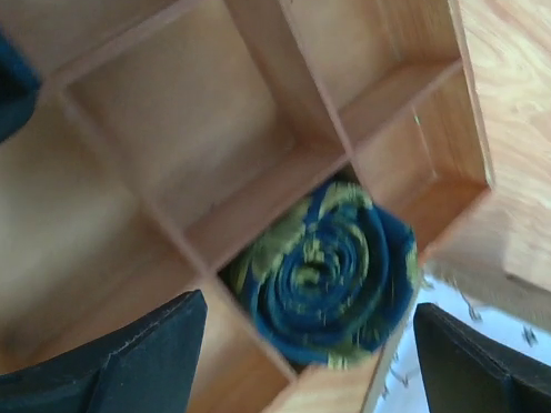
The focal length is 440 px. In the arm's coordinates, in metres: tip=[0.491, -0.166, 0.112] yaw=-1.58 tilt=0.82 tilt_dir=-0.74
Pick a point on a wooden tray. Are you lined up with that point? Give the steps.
Wooden tray: at (202, 104)
Spot straight below the gripper: (256, 276)
Gap right in the picture ≈ 0.001 m
Gap up in the picture ≈ 0.067 m
Picture right, in the arm's axes = (cos(yaw), sin(yaw)) = (cos(-1.58), sin(-1.58)) = (-0.009, -1.000)
Picture up, in the arm's axes = (-sin(yaw), cos(yaw)) = (1.000, -0.009)
Move = gap right × picture right + gap up × picture up = 0.001 × (-0.009, -1.000) + 0.067 × (1.000, -0.009) = (0.067, -0.002) m
Target = tip + move = (0.491, -0.166) + (0.067, -0.002) = (0.558, -0.168) m
Length of the move = √(0.067² + (-0.002)²) = 0.067 m
Lined up (within 0.02 m)? 0.067 ≥ 0.02, so no
